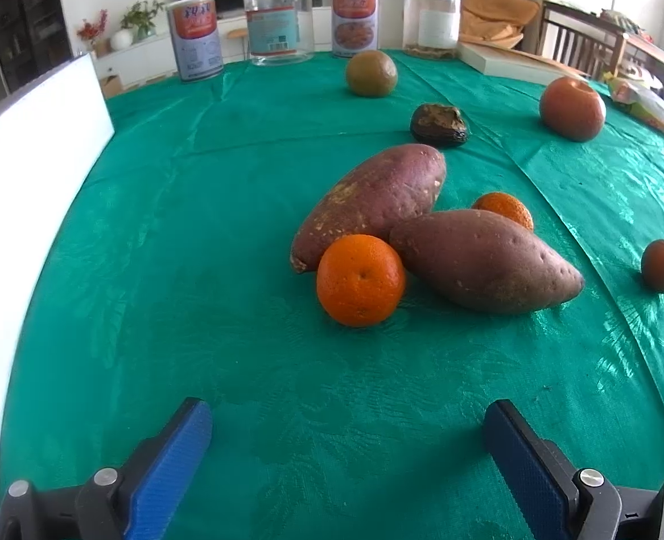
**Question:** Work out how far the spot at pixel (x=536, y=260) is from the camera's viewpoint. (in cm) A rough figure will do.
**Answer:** 11 centimeters

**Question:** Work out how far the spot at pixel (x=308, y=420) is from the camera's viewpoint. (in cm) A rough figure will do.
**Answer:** 11 centimeters

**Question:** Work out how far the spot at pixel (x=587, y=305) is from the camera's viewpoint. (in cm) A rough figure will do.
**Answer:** 14 centimeters

